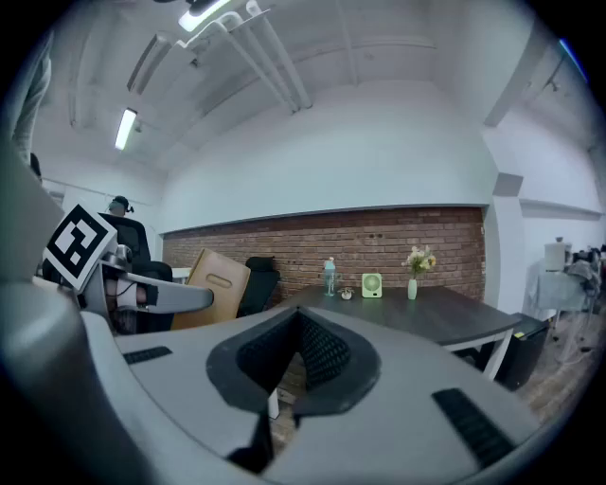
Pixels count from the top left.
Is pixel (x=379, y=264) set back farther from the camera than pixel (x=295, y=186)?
no
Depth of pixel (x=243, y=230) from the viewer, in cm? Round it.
166 cm
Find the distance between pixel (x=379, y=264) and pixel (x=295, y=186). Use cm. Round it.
103 cm
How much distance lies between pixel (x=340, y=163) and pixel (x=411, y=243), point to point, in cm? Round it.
93 cm
